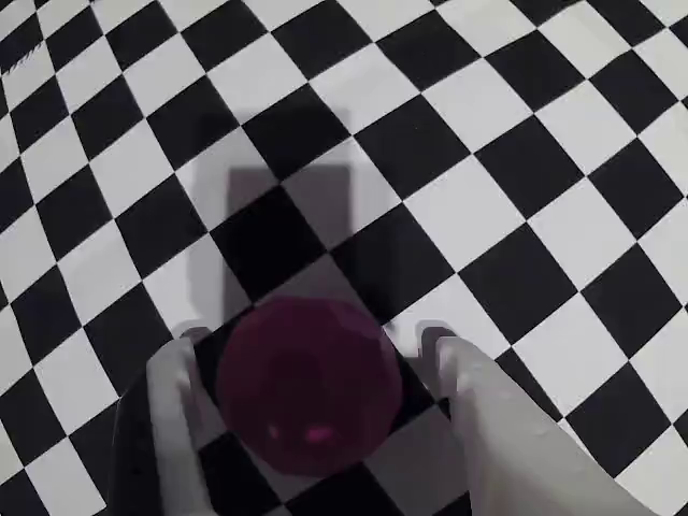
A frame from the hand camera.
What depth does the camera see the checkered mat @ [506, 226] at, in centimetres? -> 13.2 centimetres
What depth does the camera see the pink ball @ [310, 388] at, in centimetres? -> 9.4 centimetres
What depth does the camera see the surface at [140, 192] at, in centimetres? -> 13.7 centimetres
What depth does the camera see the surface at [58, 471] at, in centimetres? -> 11.7 centimetres
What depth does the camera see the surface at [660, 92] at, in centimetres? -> 14.1 centimetres
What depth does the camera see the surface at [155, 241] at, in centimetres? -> 13.3 centimetres
